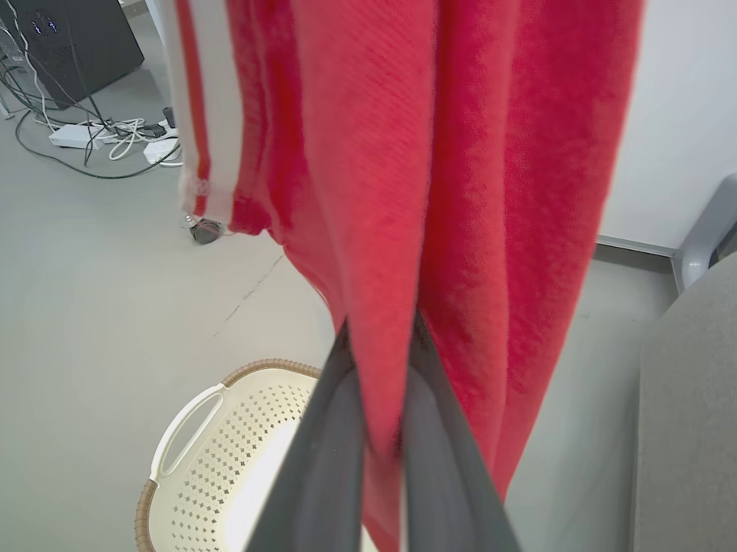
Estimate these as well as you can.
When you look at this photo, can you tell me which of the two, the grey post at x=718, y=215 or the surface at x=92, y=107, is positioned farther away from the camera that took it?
the surface at x=92, y=107

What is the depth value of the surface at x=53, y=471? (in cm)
55.8 cm

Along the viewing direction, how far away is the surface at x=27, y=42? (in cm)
126.3 cm

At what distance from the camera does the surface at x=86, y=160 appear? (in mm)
1165 mm

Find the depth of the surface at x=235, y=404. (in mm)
473 mm

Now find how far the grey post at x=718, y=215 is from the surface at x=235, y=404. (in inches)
29.9 in

